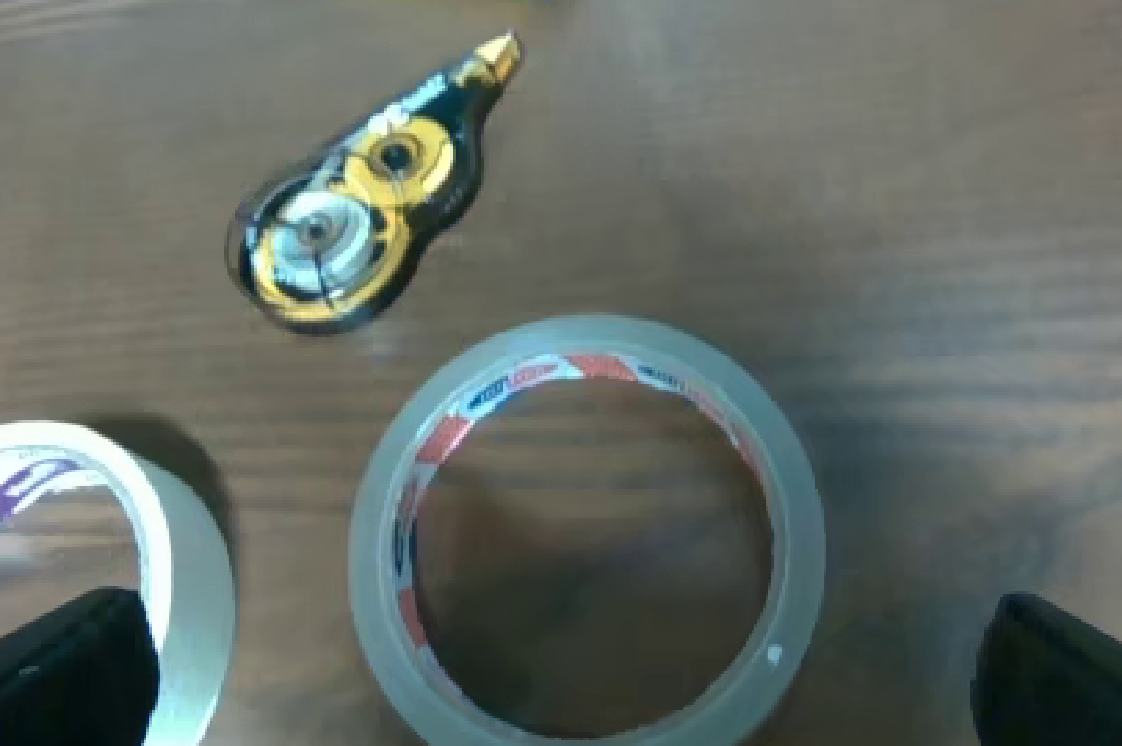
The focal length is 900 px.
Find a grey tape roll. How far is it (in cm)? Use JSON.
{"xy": [625, 349], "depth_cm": 19.2}
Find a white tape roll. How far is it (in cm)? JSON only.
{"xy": [17, 462], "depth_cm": 20.5}
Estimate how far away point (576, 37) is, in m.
0.253
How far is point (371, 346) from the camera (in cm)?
22.0
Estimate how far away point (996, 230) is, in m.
0.198
